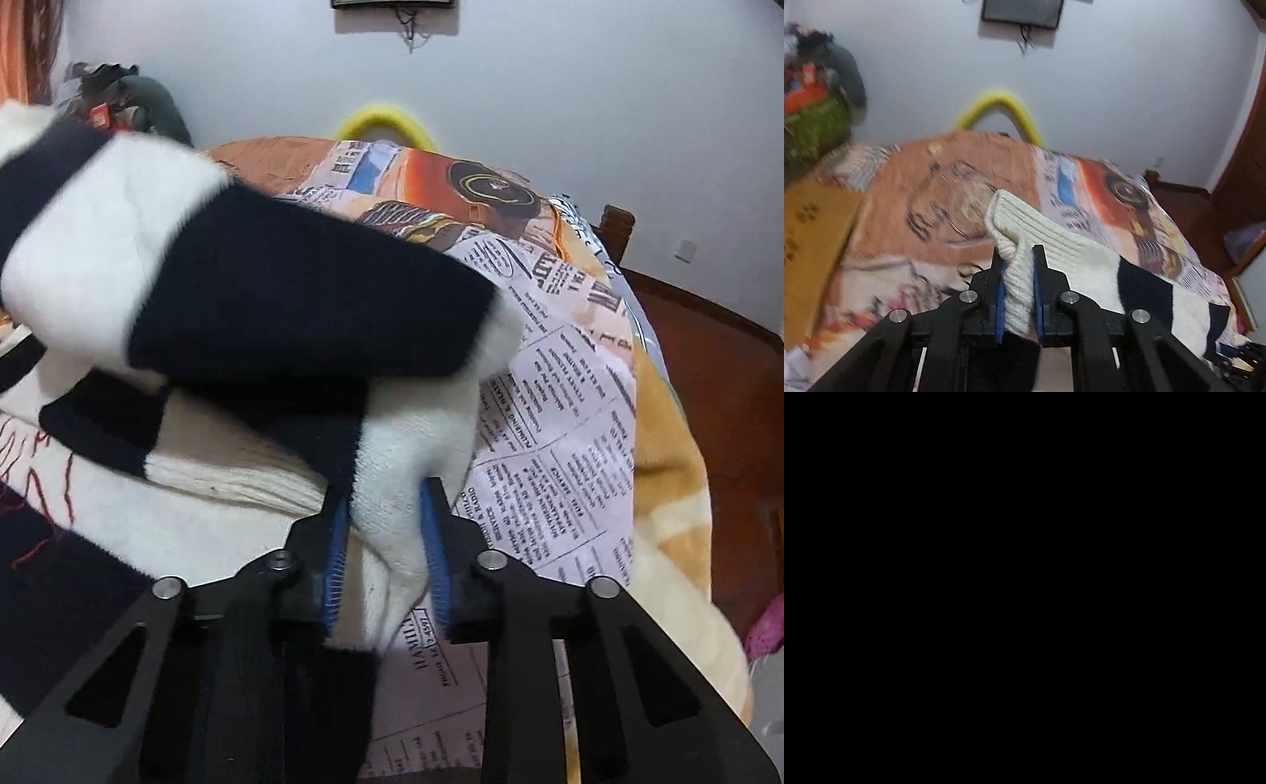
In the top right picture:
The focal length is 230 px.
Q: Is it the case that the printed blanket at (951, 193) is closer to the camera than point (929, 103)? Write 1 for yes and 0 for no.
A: 1
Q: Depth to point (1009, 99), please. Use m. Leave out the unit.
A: 1.223
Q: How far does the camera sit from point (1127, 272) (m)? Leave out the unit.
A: 0.153
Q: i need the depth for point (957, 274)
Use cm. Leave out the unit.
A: 39.0
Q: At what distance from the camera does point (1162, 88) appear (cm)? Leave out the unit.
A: 123.0
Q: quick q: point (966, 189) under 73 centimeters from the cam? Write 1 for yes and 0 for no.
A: 1
